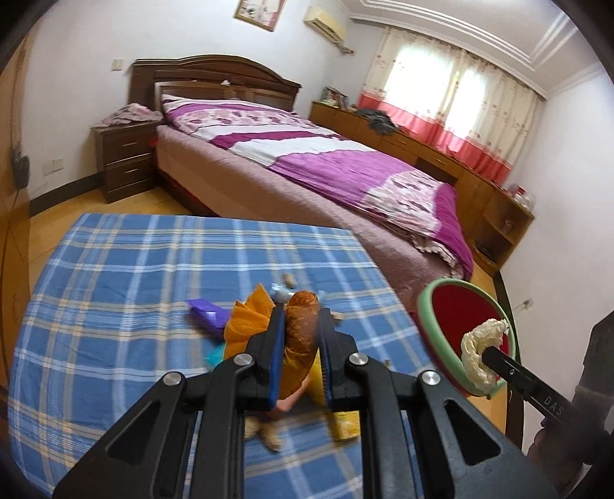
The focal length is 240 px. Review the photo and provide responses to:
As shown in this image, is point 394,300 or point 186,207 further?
point 186,207

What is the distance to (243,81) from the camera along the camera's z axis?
6.031ft

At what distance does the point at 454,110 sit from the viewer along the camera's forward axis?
226.7cm

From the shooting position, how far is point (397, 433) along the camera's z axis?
43 mm

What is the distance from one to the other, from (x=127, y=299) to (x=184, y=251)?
0.117 metres

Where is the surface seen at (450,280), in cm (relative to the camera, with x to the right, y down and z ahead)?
(29.7, 5.4, 41.3)

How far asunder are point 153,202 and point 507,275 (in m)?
3.038

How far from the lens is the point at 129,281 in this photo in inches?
9.56

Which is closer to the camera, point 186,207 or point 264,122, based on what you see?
point 186,207

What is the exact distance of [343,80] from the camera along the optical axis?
2958 mm

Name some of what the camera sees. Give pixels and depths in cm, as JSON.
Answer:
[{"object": "orange paper", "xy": [250, 319], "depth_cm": 12.4}, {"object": "plaid-covered bench", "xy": [115, 276], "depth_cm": 23.9}, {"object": "purple wrapper", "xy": [207, 311], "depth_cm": 23.1}]

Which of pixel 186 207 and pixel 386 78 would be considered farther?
pixel 386 78

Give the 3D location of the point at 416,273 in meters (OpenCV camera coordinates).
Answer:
(0.372, 0.066, 0.719)

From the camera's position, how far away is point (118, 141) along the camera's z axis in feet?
3.331

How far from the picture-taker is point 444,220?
87.7 centimetres

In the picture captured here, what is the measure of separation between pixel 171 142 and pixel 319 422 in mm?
1543

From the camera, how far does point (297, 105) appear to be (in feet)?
9.182

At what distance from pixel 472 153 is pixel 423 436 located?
140.29 inches
